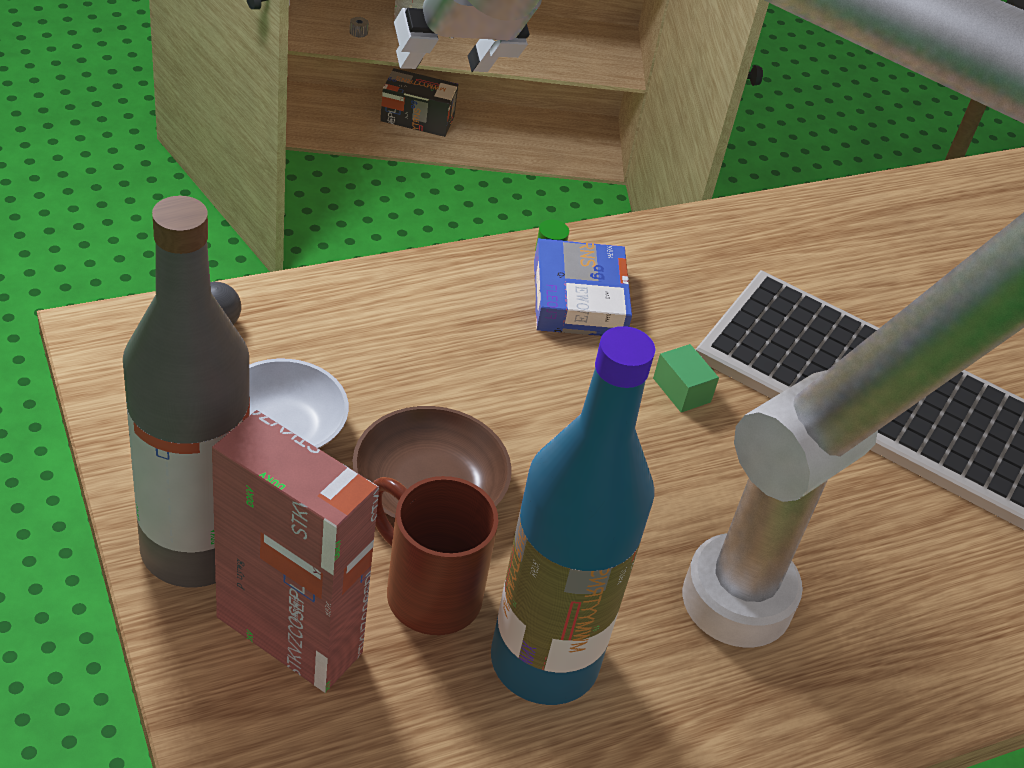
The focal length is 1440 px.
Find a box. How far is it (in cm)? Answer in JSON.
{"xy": [292, 548], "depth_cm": 86.0}
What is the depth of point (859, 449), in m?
0.90
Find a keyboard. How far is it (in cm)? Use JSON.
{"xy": [924, 440], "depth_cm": 115.9}
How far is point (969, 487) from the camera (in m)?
1.13
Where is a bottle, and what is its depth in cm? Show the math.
Position in the image: (181, 399)
Edges: (126, 396), (249, 386)
Size in pixels = √((249 − 126)² + (396 − 386)²) = 123 px
Physical size ≈ 7.3 cm
Depth = focal length × physical size / size in pixels = 1440 × 7.3 / 123 = 85.5 cm
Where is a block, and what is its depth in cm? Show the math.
Position in the image: (685, 378)
Edges: (665, 352), (706, 403)
Size in pixels = √((706 − 665)² + (403 − 352)²) = 65 px
Physical size ≈ 5.4 cm
Depth = focal length × physical size / size in pixels = 1440 × 5.4 / 65 = 119.6 cm
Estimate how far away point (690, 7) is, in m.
2.16
